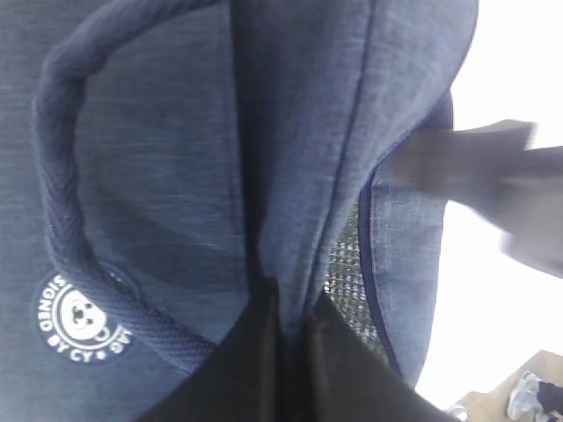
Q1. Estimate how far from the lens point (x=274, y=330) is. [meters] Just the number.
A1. 0.090

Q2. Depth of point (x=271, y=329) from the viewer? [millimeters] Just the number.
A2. 89

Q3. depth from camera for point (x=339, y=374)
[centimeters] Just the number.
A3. 7.4

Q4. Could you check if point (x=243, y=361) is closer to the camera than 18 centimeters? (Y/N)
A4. Y

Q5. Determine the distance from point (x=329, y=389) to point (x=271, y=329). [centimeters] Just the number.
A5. 2.3

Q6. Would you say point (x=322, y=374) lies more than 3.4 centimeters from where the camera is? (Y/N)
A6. Y

